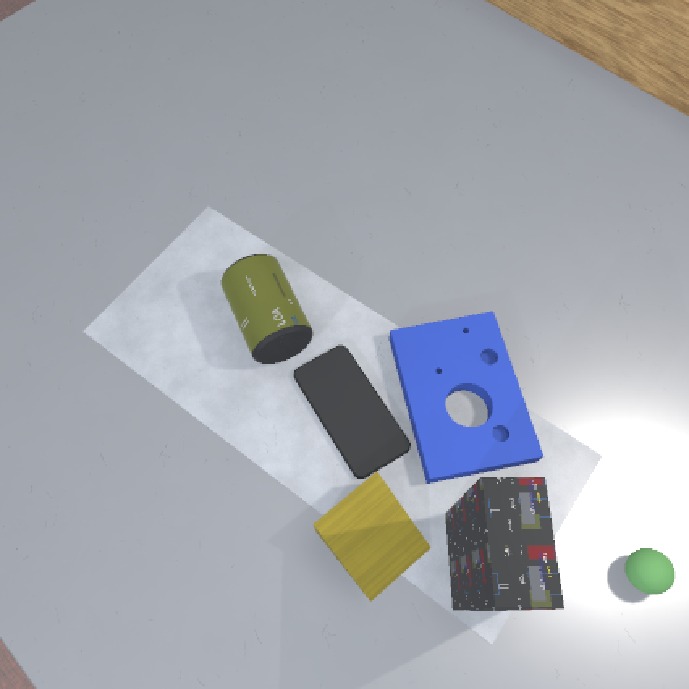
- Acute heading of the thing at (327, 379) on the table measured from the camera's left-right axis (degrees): 59 degrees
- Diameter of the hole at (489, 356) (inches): 0.8 in
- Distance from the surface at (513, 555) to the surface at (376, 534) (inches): 7.1 in
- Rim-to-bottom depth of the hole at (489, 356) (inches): 0.4 in
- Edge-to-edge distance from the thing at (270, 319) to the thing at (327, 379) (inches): 0.6 in
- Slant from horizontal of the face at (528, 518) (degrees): 0 degrees
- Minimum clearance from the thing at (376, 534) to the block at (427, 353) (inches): 1.6 in
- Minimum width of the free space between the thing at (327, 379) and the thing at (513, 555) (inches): 2.9 in
